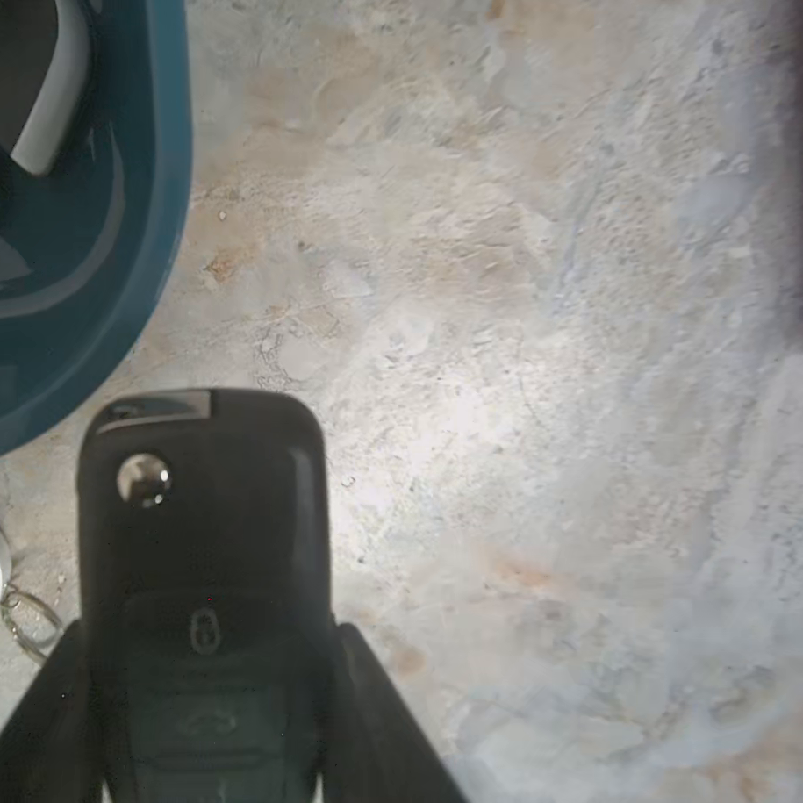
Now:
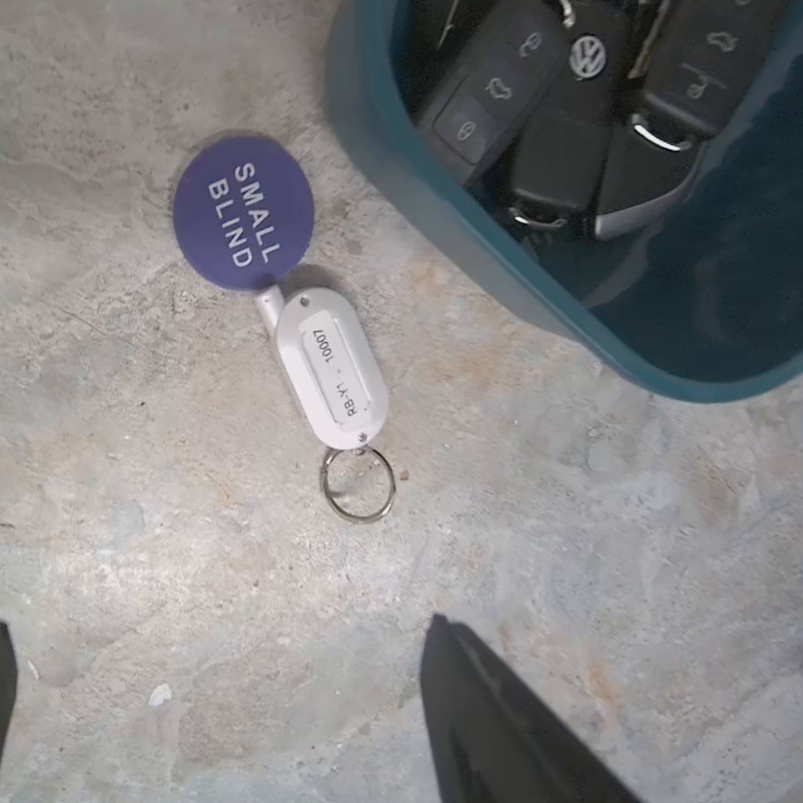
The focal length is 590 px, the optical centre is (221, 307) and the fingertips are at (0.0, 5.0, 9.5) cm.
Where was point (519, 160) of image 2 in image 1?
out of view
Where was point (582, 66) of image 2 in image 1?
out of view
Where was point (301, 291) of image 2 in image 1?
out of view
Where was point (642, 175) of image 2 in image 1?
[22, 58]
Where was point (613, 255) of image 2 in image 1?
[99, 165]
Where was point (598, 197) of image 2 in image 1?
out of view
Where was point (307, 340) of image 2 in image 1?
out of view
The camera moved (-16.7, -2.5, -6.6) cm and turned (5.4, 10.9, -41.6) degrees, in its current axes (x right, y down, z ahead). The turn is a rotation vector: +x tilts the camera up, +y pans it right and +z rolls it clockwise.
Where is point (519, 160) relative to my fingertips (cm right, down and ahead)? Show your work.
In image 1: out of view, so can't triangulate
Depth by eye ≈ 18.3 cm
Right of the camera ≈ 9.3 cm
Down from the camera ≈ -4.3 cm
Offset = (right, down, depth) - fingertips = (9.3, -4.3, 18.3) - (0.0, 5.0, 9.5) = (9.3, -9.3, 8.8) cm
Would the fingertips close on that exact spot? no
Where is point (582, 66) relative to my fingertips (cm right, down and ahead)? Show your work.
In image 1: out of view, so can't triangulate
Depth by eye ≈ 17.9 cm
Right of the camera ≈ 11.0 cm
Down from the camera ≈ -6.9 cm
Offset = (right, down, depth) - fingertips = (11.0, -6.9, 17.9) - (0.0, 5.0, 9.5) = (11.0, -11.9, 8.4) cm
Would the fingertips close on that exact spot? no
